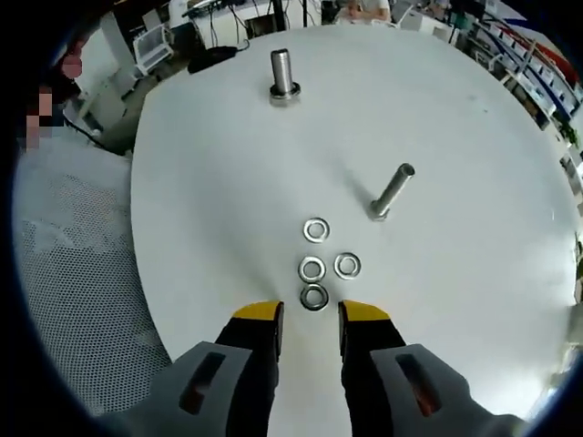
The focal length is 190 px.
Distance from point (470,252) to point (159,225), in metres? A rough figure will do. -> 0.30 m
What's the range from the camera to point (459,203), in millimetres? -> 147 mm
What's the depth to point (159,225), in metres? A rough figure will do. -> 0.15 m
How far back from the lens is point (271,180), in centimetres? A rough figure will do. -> 16 cm
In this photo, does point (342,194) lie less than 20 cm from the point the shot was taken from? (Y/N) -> Y
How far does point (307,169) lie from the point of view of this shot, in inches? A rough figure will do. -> 6 in
